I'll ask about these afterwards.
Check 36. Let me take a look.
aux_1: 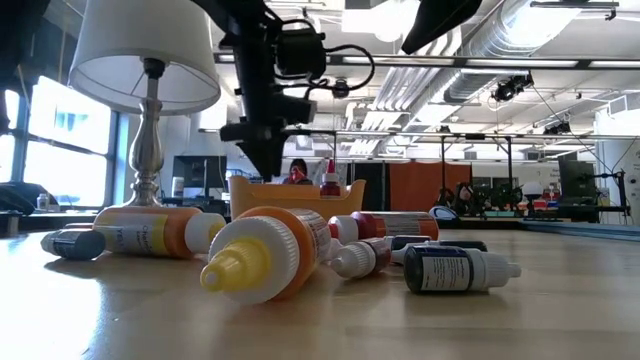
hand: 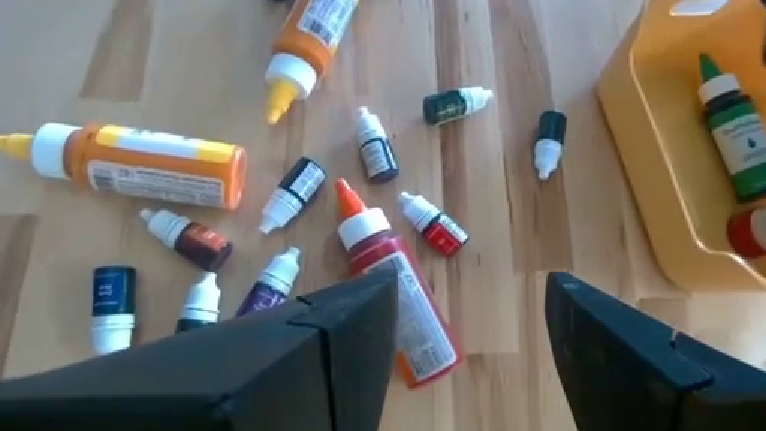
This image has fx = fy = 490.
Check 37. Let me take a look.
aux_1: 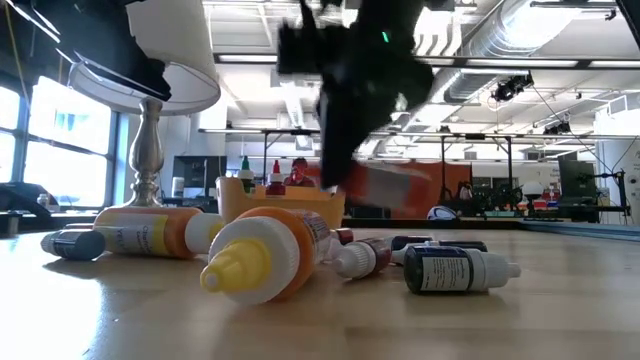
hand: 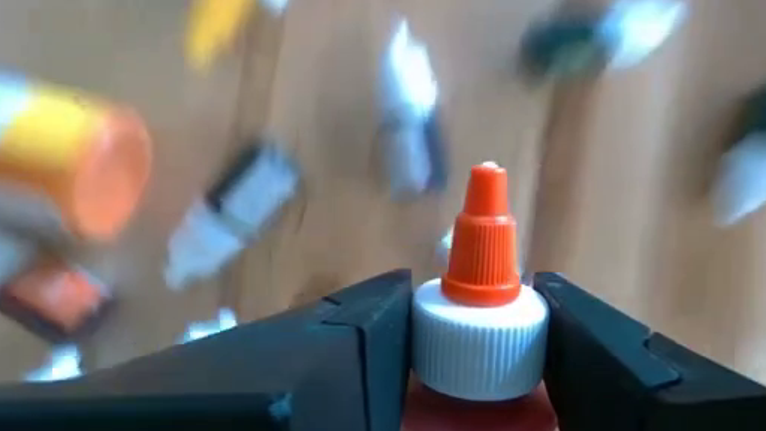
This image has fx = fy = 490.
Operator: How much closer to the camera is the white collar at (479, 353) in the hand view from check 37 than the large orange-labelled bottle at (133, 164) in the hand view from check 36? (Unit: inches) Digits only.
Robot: 6.2
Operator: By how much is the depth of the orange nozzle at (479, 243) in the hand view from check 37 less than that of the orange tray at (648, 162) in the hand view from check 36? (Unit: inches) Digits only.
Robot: 9.4
